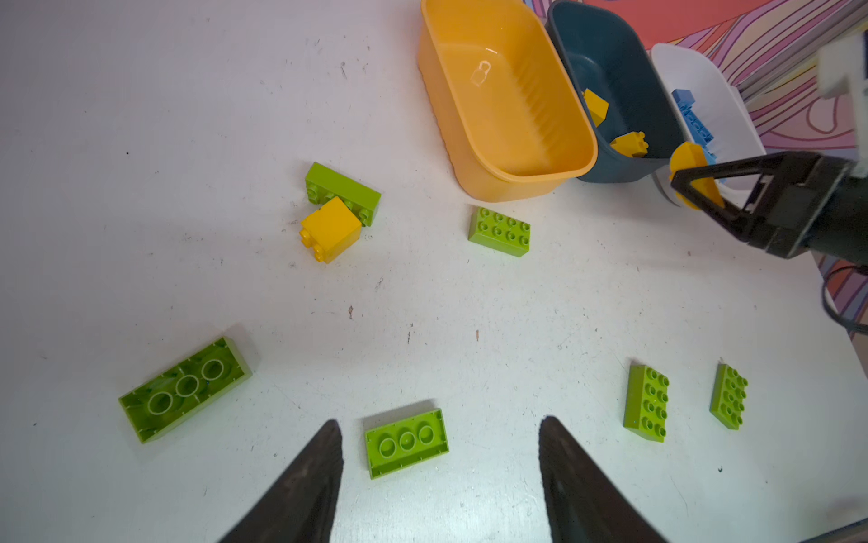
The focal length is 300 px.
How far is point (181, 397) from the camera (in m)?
0.203
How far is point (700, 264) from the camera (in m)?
0.433
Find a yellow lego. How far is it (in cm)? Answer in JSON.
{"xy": [330, 232], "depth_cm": 25.4}
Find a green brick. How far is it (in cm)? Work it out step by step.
Location: (164, 402)
Edge pixels: (172, 367), (198, 410)
Apparent span = √((198 − 172)² + (410 − 367)²) = 50 px
Real span ≈ 3.3 cm
Distance = focal length × real span ÷ apparent span = 300 × 3.3 ÷ 50 = 19.8 cm
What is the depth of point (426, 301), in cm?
29.4
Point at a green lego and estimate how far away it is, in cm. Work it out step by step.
Location: (327, 183)
Edge pixels: (305, 178), (376, 212)
Apparent span = √((376 − 305)² + (212 − 178)²) = 79 px
Real span ≈ 6.6 cm
Distance = focal length × real span ÷ apparent span = 300 × 6.6 ÷ 79 = 25.1 cm
